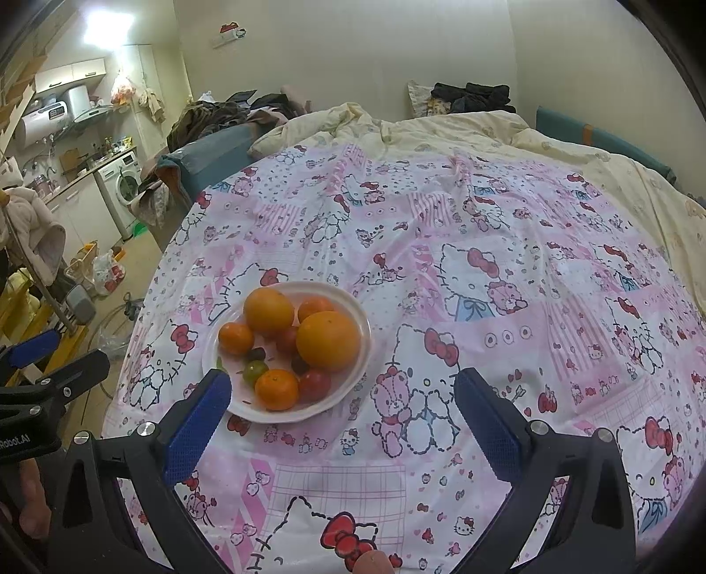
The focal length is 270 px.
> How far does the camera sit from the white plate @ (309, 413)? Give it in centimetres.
Roughly 22.4 centimetres.
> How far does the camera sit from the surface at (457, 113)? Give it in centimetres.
Roughly 100.5 centimetres.
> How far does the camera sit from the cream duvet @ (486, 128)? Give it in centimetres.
Roughly 94.1 centimetres.
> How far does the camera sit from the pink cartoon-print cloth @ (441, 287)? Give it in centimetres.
Roughly 33.2 centimetres.
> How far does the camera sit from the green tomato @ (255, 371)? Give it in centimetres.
Roughly 27.1 centimetres.
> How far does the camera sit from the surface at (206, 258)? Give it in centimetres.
Roughly 43.8 centimetres.
